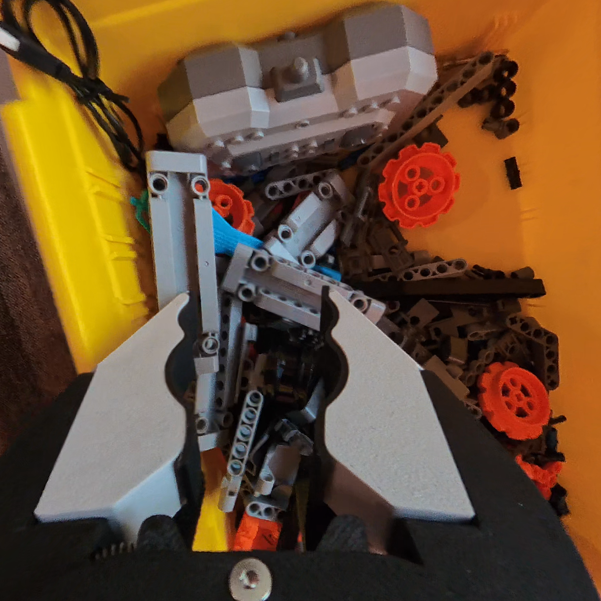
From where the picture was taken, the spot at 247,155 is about 15.5 cm away.
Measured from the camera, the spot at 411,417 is 8.1 cm away.
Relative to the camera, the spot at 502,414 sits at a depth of 19.0 cm.
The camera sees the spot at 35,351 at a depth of 87.7 cm.
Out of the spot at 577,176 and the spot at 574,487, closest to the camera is the spot at 577,176.
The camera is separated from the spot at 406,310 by 19.1 cm.
